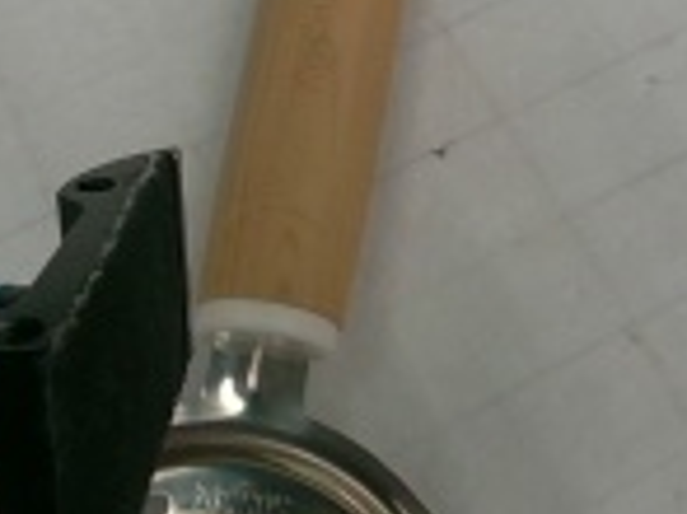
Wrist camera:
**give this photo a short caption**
wooden-handled metal utensil beside a black gripper

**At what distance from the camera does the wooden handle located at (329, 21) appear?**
About 15.4 centimetres.

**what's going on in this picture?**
a black gripper part is next to a shiny metal utensil with a rounded rim and a wooden handle, on a pale surface with faint lines.

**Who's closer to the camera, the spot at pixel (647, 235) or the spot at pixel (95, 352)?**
The spot at pixel (95, 352).

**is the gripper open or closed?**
can't tell from this view

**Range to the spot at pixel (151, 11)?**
About 17.5 centimetres.

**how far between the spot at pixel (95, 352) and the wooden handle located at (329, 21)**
About 9.1 centimetres.

